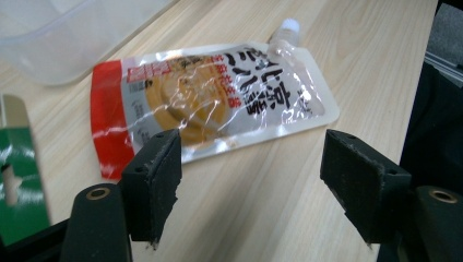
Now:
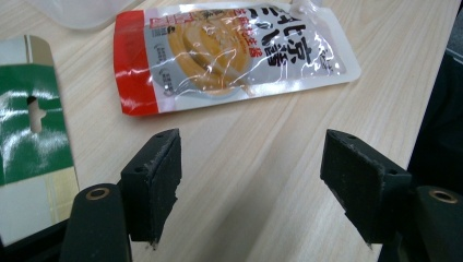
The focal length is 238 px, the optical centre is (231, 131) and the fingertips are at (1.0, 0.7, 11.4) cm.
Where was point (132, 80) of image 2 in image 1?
[110, 141]
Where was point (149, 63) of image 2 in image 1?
[126, 122]
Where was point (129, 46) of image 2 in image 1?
[106, 103]
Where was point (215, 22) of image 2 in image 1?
[193, 72]
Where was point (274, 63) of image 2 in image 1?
[253, 112]
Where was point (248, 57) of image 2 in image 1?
[227, 108]
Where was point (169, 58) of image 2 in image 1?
[147, 115]
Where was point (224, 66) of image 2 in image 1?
[204, 118]
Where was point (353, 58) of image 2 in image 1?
[331, 98]
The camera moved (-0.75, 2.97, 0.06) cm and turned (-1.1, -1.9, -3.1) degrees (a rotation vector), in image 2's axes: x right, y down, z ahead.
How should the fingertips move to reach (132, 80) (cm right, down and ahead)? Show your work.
Match in image 1: (110, 141)
Lens distortion: small
With the camera's turn undone = (110, 141) rotated by (1.1, 1.9, 3.1) degrees = (120, 130)
Shift in y = 130 − 80 = 50 px
Pixels from centre = 130 − 131 = -1 px
Depth = (focal length × move down − pixels from centre × move ahead) ÷ shift = (238 × 2.97 − (-1) × 0.06) ÷ 50 = (706.86 − (-0.06)) ÷ 50 = 706.92 ÷ 50 = 14.1 cm
Right of the camera = (x − centre x) × depth ÷ focal length = (132 − 231) × 14.1 ÷ 238 = -5.9 cm
Down from the camera = (y − centre y) × depth ÷ focal length = (80 − 131) × 14.1 ÷ 238 = -3.0 cm
Offset = (right, down, depth) − fingertips = (-5.9, -3.0, 14.1) − (1.0, 0.7, 11.4) = (-6.9, -3.7, 2.7) cm
Between the fingers? no
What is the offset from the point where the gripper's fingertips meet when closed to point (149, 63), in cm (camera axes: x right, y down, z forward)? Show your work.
Match in image 1: (126, 122)
Lens distortion: small
With the camera's turn undone = (126, 122) rotated by (1.1, 1.9, 3.1) degrees = (136, 112)
Shift in y = 112 − 63 = 49 px
Pixels from centre = 112 − 131 = -19 px
Depth = (focal length × move down − pixels from centre × move ahead) ÷ shift = (238 × 2.97 − (-19) × 0.06) ÷ 49 = (706.86 − (-1.14)) ÷ 49 = 708 ÷ 49 = 14.4 cm
Right of the camera = (x − centre x) × depth ÷ focal length = (149 − 231) × 14.4 ÷ 238 = -5.0 cm
Down from the camera = (y − centre y) × depth ÷ focal length = (63 − 131) × 14.4 ÷ 238 = -4.1 cm
Offset = (right, down, depth) − fingertips = (-5.0, -4.1, 14.4) − (1.0, 0.7, 11.4) = (-6.0, -4.8, 3.0) cm
Between the fingers? no
